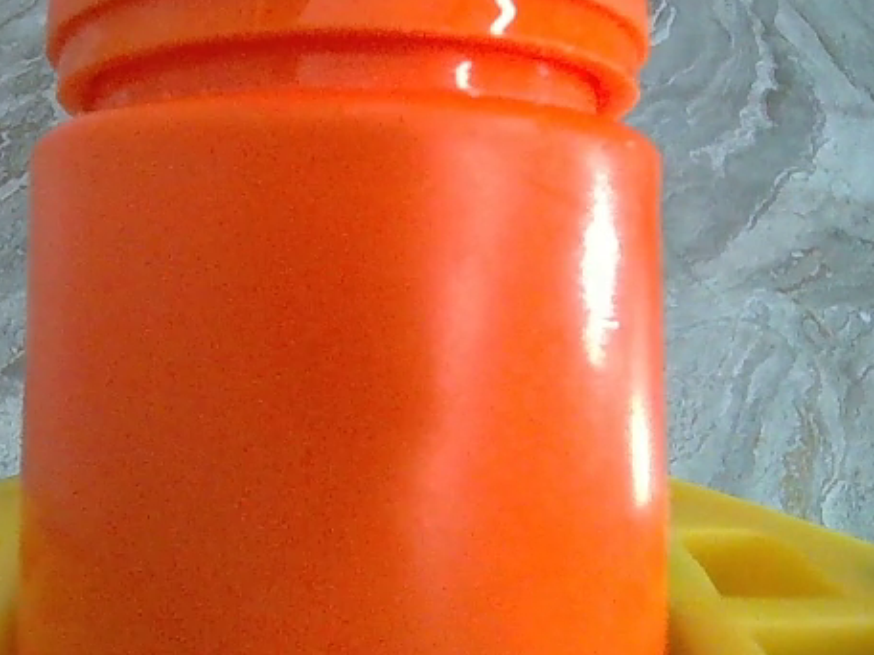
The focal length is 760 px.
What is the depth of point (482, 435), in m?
0.049
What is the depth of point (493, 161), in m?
0.050
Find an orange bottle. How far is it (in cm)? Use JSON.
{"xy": [345, 406], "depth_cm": 4.9}
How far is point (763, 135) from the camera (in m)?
0.427
